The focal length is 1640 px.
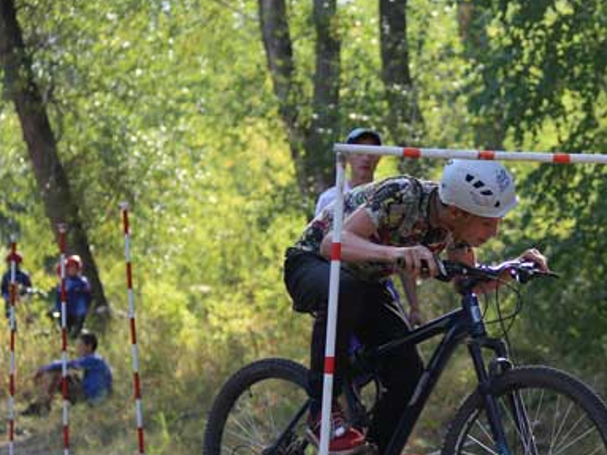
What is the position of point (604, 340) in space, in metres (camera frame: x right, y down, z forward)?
(2.80, 1.05, 15.15)

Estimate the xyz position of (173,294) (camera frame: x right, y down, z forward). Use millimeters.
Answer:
(-3050, 1572, 39035)

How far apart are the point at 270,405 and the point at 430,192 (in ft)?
5.81

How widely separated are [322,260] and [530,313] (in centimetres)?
776

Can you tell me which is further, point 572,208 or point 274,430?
point 572,208

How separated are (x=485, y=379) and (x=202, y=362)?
12.4m

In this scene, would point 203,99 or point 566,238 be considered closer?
point 566,238

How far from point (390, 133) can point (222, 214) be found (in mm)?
23685

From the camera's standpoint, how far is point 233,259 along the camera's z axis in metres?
37.5

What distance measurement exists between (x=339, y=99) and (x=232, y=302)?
21.0ft

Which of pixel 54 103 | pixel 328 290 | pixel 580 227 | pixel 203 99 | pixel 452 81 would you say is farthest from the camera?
pixel 203 99

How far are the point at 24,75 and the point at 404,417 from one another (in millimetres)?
16431

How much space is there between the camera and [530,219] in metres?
15.2

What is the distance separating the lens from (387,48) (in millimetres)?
19552

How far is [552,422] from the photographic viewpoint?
21.8ft

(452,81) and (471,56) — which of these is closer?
(471,56)

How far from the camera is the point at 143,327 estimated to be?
21.8 m

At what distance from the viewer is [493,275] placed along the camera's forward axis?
6.92 metres

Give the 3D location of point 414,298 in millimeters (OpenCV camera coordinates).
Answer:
(536, 345, 7940)

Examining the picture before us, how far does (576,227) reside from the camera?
14.7m

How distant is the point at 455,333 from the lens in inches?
277

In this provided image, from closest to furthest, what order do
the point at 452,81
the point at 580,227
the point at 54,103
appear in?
the point at 580,227
the point at 452,81
the point at 54,103

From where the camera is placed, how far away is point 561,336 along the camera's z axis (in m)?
15.0
